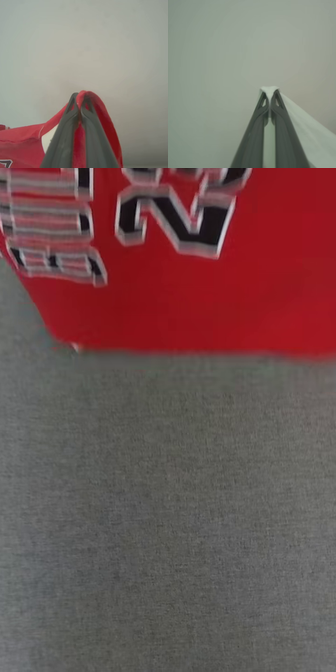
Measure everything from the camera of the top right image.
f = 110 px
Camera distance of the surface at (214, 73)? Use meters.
0.369 meters

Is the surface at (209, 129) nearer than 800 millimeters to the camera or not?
yep

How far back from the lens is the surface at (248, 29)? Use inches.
14.8 inches

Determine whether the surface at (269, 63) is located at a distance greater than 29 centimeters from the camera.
yep

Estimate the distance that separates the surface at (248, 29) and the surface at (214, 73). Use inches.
7.0 inches

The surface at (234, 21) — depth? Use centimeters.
36.8 centimeters

